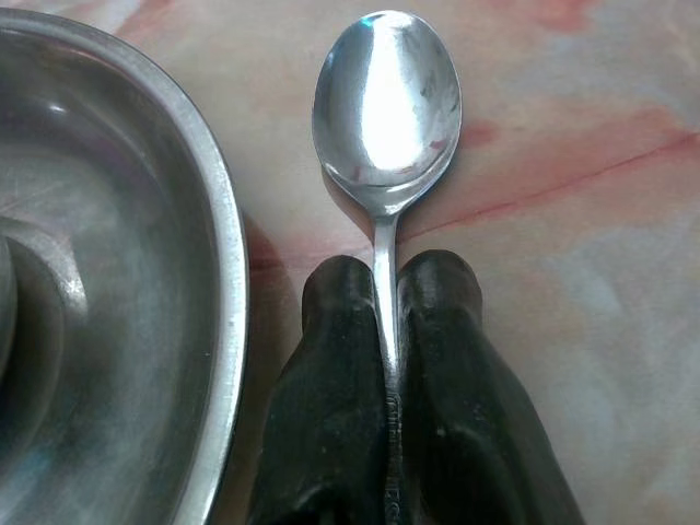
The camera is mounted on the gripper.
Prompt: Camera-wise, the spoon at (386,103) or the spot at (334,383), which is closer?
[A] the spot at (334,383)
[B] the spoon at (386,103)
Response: [A]

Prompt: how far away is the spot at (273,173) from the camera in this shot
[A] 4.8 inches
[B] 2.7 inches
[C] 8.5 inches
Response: [A]

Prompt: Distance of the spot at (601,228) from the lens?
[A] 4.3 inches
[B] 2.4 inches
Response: [A]

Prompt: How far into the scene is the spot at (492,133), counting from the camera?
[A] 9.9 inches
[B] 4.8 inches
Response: [B]

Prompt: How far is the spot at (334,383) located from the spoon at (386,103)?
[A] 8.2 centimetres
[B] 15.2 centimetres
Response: [A]

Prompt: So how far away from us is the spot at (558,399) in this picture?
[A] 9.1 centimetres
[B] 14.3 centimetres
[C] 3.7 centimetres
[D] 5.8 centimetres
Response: [A]

